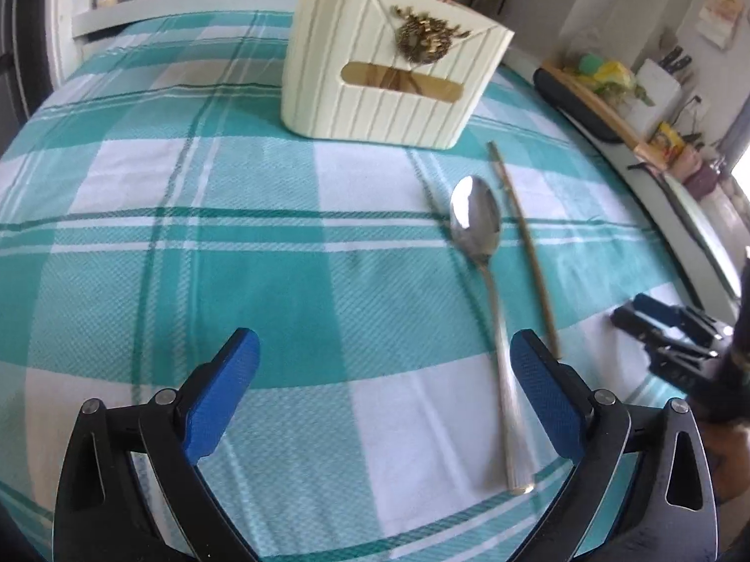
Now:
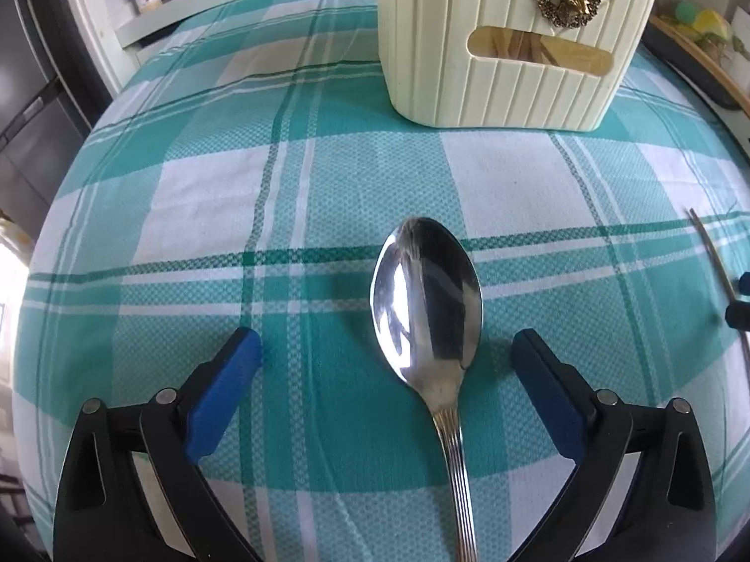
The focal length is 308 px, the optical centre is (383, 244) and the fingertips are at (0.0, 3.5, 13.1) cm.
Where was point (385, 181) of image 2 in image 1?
[267, 169]
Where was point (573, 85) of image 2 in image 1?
[426, 109]
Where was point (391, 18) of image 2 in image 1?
[292, 52]
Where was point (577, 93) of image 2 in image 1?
[430, 116]
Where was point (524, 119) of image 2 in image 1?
[383, 135]
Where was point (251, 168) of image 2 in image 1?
[170, 153]
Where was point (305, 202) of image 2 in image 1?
[206, 178]
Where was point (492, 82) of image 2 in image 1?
[357, 104]
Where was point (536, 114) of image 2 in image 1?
[394, 131]
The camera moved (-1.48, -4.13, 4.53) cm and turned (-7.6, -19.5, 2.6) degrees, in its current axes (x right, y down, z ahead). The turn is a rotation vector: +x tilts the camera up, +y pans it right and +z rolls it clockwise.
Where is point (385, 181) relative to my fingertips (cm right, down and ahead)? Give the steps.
Same point in image 1: (267, 169)
Lens distortion: too large to triangulate
Depth by eye ≈ 15.0 cm
Right of the camera = (x - centre x) * depth / focal length = (385 - 383) * 15.0 / 308 = 0.1 cm
Down from the camera = (y - centre y) * depth / focal length = (181 - 244) * 15.0 / 308 = -3.1 cm
Offset = (right, down, depth) - fingertips = (0.1, -3.1, 15.0) - (0.0, 3.5, 13.1) = (0.1, -6.6, 1.9) cm
Between the fingers? no
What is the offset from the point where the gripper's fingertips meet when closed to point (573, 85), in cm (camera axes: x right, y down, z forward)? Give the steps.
Same point in image 1: (426, 109)
Lens distortion: too large to triangulate
Depth by eye ≈ 13.9 cm
Right of the camera ≈ 11.3 cm
Down from the camera ≈ -9.5 cm
Offset = (right, down, depth) - fingertips = (11.3, -9.5, 13.9) - (0.0, 3.5, 13.1) = (11.3, -13.0, 0.8) cm
Between the fingers? no
